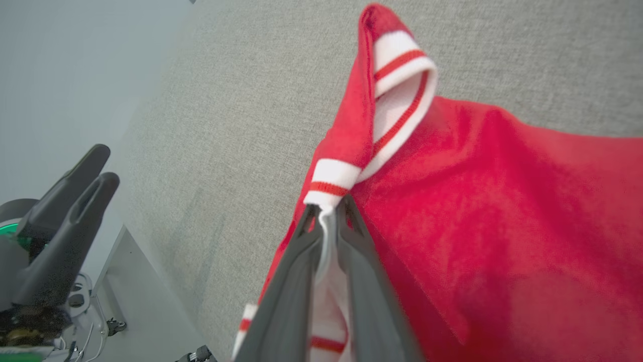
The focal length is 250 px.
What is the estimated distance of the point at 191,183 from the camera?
0.801 feet

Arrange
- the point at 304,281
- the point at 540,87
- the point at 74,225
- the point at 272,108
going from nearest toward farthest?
the point at 304,281
the point at 540,87
the point at 74,225
the point at 272,108

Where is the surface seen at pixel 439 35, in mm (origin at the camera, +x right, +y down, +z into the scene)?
(72, -88, 149)

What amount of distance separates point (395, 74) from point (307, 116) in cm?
10.8

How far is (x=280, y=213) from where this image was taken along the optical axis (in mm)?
171

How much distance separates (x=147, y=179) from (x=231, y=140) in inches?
6.21

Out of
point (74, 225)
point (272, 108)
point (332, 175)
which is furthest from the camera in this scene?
point (272, 108)

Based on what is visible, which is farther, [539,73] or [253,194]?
[253,194]

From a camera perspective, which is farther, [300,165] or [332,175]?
[300,165]

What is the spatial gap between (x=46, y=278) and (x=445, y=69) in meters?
0.252

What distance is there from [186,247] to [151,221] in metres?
0.086

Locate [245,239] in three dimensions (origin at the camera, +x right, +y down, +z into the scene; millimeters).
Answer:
(-57, 44, 184)

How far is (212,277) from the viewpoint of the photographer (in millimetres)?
197

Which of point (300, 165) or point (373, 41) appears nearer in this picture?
point (373, 41)

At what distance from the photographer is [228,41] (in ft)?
0.963

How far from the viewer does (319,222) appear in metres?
0.084

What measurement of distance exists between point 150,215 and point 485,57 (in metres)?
0.337

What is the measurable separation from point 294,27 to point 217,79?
106 millimetres

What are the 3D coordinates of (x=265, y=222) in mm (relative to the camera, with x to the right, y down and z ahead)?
(-39, 30, 176)

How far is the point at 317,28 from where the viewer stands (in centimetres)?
21.4

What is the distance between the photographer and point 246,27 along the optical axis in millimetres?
284

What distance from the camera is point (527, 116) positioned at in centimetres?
11.1

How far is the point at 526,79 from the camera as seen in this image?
116 millimetres
